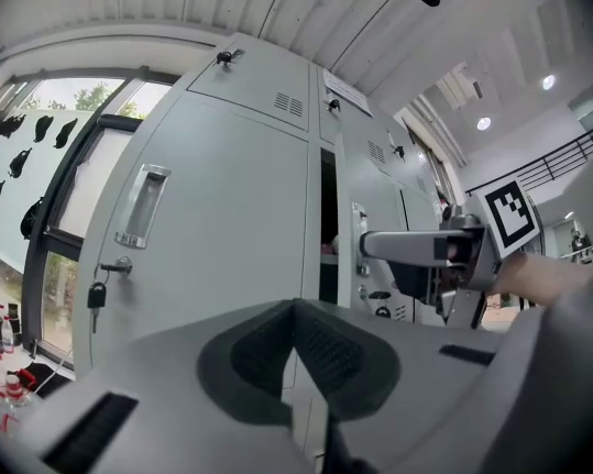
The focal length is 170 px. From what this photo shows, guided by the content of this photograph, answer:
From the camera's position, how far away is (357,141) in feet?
1.272

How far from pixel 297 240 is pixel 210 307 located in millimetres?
141

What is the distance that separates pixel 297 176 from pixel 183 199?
0.176 meters

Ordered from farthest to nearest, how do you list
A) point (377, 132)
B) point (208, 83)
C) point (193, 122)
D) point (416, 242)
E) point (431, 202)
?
point (431, 202) → point (377, 132) → point (208, 83) → point (193, 122) → point (416, 242)

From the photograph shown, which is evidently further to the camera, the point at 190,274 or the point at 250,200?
the point at 250,200

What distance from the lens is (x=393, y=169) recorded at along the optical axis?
44.8cm

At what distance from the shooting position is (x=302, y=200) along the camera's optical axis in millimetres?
258

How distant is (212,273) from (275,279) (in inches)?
3.04

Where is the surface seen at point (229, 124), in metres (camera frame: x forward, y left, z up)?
(0.225, 0.110, 0.183)

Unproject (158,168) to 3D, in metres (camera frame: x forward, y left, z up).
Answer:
(0.164, 0.176, 0.083)

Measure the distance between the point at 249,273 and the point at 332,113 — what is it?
1.442 feet

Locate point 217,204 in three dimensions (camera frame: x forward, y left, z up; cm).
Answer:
(19.5, 10.0, 4.0)

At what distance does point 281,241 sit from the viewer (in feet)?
0.744

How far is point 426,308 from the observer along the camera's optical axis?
357mm

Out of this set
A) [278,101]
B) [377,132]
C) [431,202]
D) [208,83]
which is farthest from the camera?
[431,202]

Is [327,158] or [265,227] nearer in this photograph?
[265,227]

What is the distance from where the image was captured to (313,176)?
28.1cm

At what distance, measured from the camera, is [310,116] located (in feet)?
1.066

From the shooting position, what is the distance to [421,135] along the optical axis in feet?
11.597

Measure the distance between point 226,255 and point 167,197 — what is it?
0.334ft

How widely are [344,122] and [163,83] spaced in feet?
5.567

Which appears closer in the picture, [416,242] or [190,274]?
[416,242]

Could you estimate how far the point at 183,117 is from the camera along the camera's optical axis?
0.619ft
